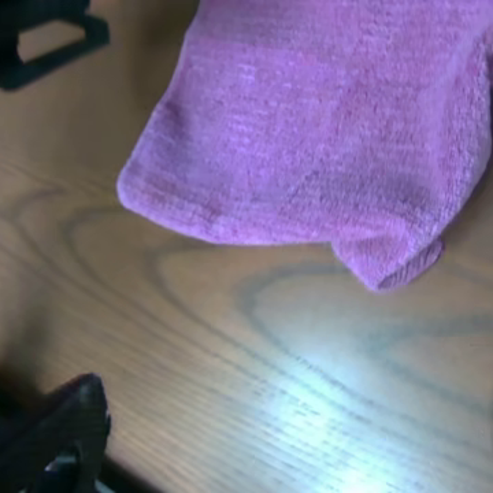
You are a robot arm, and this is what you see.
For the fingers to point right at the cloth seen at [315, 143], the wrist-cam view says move up.
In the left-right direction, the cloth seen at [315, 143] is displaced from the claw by 12 mm to the right.
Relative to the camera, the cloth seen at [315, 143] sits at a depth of 292 mm.
